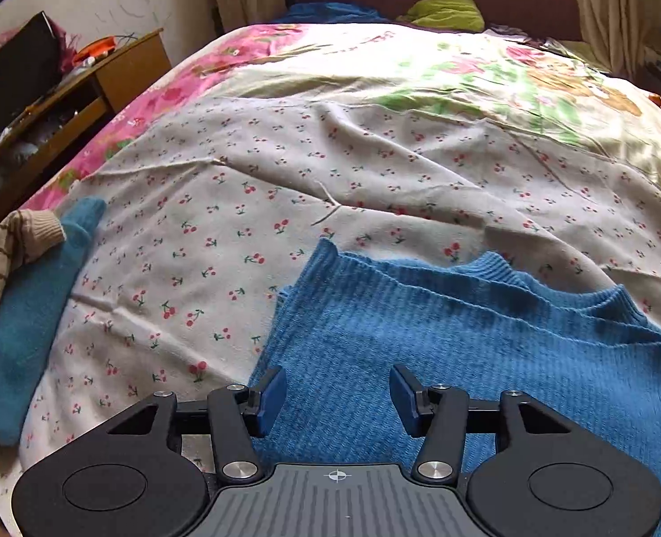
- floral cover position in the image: (x=471, y=73)
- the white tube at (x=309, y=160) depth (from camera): Not found
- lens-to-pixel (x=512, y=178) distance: 0.310 m
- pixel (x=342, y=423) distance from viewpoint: 0.166 m
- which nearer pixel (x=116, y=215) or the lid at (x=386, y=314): Not in view
